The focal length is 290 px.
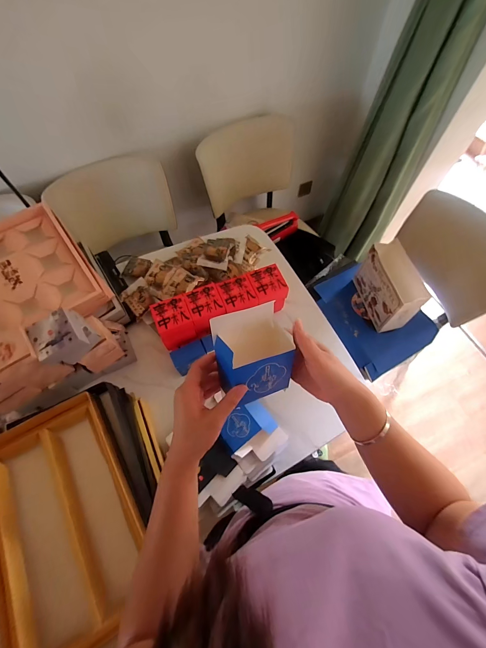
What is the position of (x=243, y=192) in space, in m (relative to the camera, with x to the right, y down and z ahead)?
(0.003, -0.628, 1.357)

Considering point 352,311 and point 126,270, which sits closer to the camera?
point 126,270

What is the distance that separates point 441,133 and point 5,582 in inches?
68.77

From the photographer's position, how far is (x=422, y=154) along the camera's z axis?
1180 mm

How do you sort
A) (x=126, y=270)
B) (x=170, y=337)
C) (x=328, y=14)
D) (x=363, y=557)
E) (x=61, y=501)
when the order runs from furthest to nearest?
(x=328, y=14) → (x=126, y=270) → (x=170, y=337) → (x=61, y=501) → (x=363, y=557)

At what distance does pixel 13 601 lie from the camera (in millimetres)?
455

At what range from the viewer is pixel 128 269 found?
0.909m

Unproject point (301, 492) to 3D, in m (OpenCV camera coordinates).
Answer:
(0.099, 0.286, 0.484)

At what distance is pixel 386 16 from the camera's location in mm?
1068

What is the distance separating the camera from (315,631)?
0.661 ft

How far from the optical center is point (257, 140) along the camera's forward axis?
1205 millimetres

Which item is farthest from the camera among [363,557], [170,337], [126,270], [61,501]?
[126,270]

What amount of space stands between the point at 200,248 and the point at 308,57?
1048 mm

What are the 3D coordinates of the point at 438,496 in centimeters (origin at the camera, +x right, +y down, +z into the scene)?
(24.0, 21.2, 35.0)

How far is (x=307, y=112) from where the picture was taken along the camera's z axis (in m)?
1.422

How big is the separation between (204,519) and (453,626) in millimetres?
568

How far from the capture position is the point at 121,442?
2.004 ft

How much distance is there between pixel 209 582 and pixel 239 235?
2.892ft

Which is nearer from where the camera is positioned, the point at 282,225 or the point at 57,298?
the point at 57,298

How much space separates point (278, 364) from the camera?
0.375 meters

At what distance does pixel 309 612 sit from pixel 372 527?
9.3 cm

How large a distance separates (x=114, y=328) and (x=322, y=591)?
2.441 ft

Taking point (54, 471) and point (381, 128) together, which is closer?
point (54, 471)
